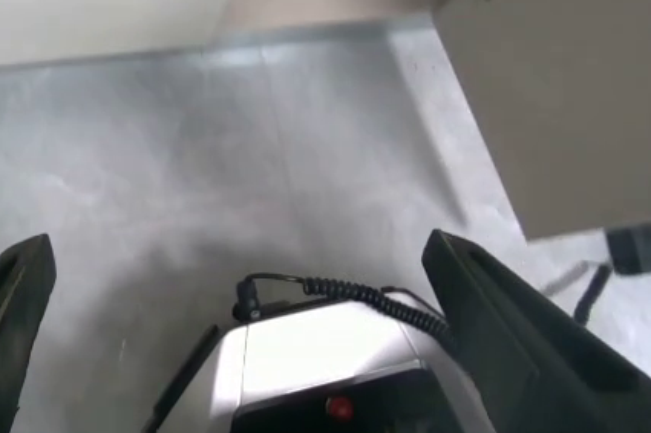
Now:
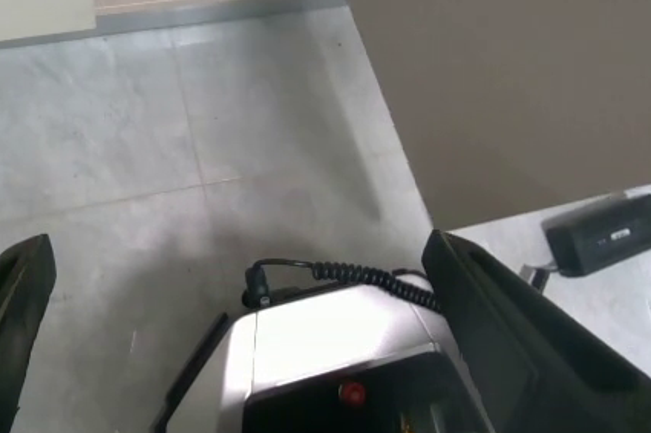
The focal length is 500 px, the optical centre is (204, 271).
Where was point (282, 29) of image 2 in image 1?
[363, 50]
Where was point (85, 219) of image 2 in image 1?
[182, 225]
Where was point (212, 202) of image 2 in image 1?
[299, 212]
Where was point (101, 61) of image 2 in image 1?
[198, 75]
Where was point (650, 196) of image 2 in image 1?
out of view
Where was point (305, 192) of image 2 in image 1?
[384, 204]
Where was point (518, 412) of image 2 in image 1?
on the gripper
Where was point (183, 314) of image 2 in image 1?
hidden
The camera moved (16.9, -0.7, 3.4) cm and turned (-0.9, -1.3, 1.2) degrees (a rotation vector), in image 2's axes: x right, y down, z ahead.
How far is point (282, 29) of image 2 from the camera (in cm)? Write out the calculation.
Match in image 1: (363, 50)
Lens distortion: small
With the camera's turn undone = (363, 50) rotated by (0.9, 1.3, -1.2) degrees = (372, 35)
Shift in x = 372 - 282 = 90 px
Pixels from centre = 372 - 204 = 168 px
Depth = (focal length · move right - pixels from centre · move ahead) / shift = (500 · 16.9 - 168 · 3.4) / 90 = (8450 - 571.2) / 90 = 7878.8 / 90 = 87.5 cm
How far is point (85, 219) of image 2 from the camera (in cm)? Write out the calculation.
Match in image 1: (182, 225)
Lens distortion: small
With the camera's turn undone = (182, 225) rotated by (0.9, 1.3, -1.2) degrees = (192, 217)
Shift in x = 192 - 85 = 107 px
Pixels from centre = 192 - 204 = -12 px
Depth = (focal length · move right - pixels from centre · move ahead) / shift = (500 · 16.9 - (-12) · 3.4) / 107 = (8450 - (-40.8)) / 107 = 8490.8 / 107 = 79.4 cm
